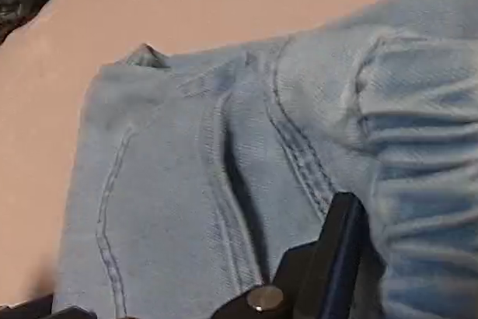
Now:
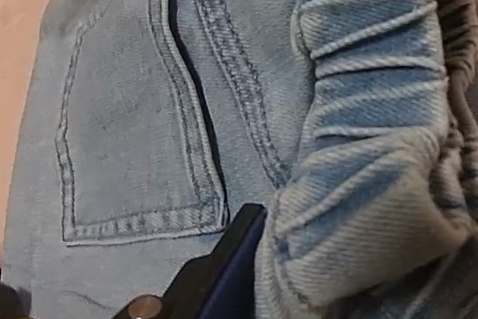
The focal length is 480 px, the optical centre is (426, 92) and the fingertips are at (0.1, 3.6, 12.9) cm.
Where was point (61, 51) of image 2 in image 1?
[106, 145]
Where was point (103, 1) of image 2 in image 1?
[154, 110]
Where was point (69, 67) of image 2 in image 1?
[114, 165]
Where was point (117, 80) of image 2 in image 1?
[166, 196]
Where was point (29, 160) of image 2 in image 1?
[75, 246]
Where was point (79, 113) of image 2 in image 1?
[125, 214]
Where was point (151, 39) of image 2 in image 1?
[200, 167]
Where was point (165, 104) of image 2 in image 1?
[213, 234]
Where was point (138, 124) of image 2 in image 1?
[188, 244]
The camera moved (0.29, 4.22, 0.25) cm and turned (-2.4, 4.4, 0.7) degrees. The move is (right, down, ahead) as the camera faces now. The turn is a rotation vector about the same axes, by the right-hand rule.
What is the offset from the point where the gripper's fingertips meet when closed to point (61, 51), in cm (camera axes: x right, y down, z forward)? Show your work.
Match in image 1: (106, 145)
Lens distortion: too large to triangulate
Depth by eye ≈ 17.8 cm
Right of the camera ≈ -17.3 cm
Down from the camera ≈ -1.9 cm
From the fingertips = (right, down, depth) − fingertips = (-17.3, -1.9, 17.8) − (0.1, 3.6, 12.9) = (-17.4, -5.5, 4.9) cm
Is that point where the fingertips would close? no
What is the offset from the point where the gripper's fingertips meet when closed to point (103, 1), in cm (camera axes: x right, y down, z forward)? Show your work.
Match in image 1: (154, 110)
Lens distortion: too large to triangulate
Depth by eye ≈ 16.3 cm
Right of the camera ≈ -13.3 cm
Down from the camera ≈ -3.7 cm
From the fingertips = (right, down, depth) − fingertips = (-13.3, -3.7, 16.3) − (0.1, 3.6, 12.9) = (-13.4, -7.3, 3.4) cm
Is that point where the fingertips would close? no
